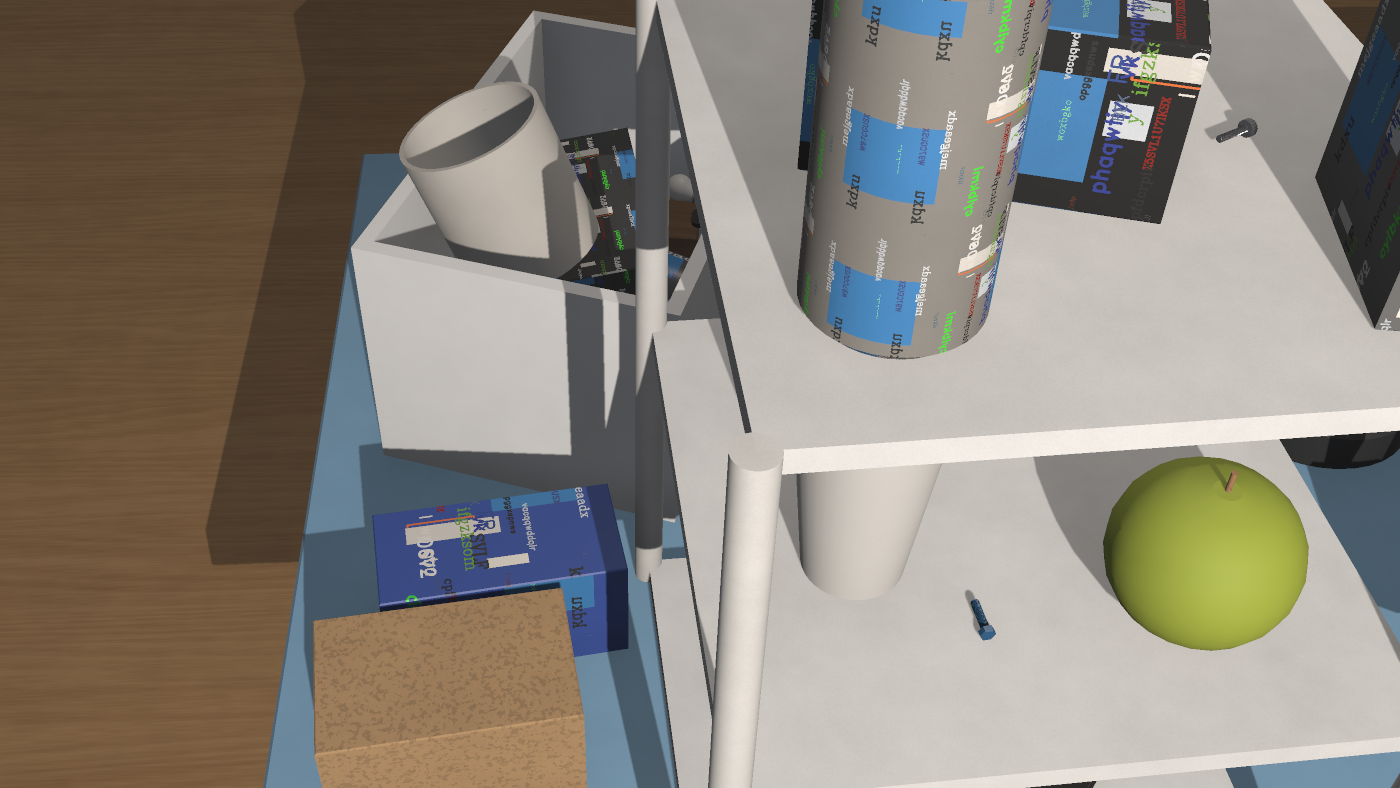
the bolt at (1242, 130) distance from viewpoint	574mm
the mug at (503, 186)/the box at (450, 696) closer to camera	The box
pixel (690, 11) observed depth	639mm
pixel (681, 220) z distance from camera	1085mm
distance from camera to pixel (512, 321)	869mm
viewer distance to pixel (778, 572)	656mm
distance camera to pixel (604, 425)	905mm
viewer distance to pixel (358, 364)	1046mm
